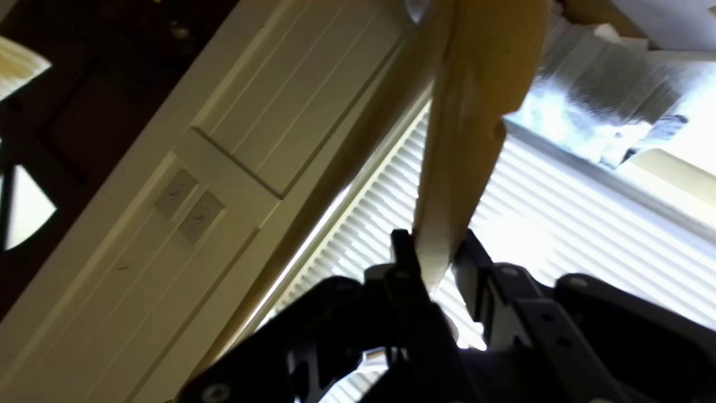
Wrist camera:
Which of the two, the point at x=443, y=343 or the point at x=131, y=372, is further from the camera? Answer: Given the point at x=443, y=343 and the point at x=131, y=372, the farther one from the lens is the point at x=131, y=372.
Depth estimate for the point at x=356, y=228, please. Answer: From where the picture was taken, the point at x=356, y=228 is about 80.1 cm away.
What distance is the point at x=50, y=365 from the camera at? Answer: The z-distance from the camera to the point at x=50, y=365 is 94.5 cm.
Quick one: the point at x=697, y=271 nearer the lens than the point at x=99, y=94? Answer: yes
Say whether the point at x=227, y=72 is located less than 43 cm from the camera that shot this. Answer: no
